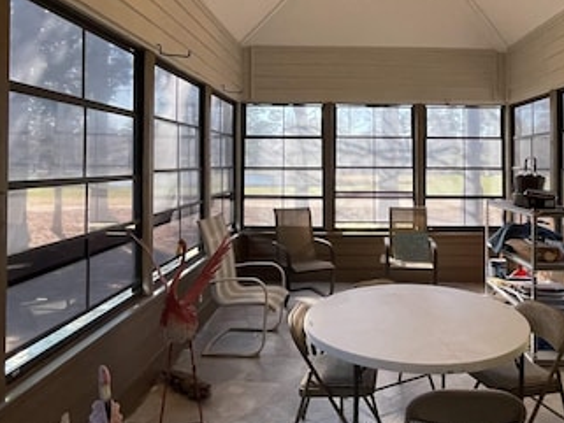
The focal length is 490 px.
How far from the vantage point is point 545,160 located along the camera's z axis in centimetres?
455

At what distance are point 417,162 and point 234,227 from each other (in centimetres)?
233

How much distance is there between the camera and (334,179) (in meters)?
5.99

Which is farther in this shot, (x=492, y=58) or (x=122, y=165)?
(x=492, y=58)

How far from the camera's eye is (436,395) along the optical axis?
1663 millimetres

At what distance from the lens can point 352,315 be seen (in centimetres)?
250

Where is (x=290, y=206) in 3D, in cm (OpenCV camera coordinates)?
(15, -10, 611)

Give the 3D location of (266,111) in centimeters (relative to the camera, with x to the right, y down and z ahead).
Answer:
(-16, -126, 604)

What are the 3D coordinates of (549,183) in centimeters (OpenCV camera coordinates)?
(259, -27, 439)

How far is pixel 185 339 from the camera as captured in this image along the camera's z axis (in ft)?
8.58

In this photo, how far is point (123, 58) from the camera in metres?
3.11

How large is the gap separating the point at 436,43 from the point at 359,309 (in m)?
4.06

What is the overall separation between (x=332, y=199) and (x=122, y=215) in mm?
3266

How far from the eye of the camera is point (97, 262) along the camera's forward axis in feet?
9.58

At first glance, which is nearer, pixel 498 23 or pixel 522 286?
pixel 522 286

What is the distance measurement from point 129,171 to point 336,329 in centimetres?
172

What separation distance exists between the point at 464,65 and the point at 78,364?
4949 mm

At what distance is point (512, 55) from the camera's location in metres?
5.23

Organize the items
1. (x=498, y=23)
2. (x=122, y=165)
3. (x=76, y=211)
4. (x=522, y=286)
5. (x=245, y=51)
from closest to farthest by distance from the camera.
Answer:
1. (x=76, y=211)
2. (x=122, y=165)
3. (x=522, y=286)
4. (x=498, y=23)
5. (x=245, y=51)

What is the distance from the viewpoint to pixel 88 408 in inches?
106

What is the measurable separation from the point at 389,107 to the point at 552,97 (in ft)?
6.70

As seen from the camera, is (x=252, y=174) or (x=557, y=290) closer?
(x=557, y=290)

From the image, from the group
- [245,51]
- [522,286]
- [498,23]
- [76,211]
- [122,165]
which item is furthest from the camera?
[245,51]
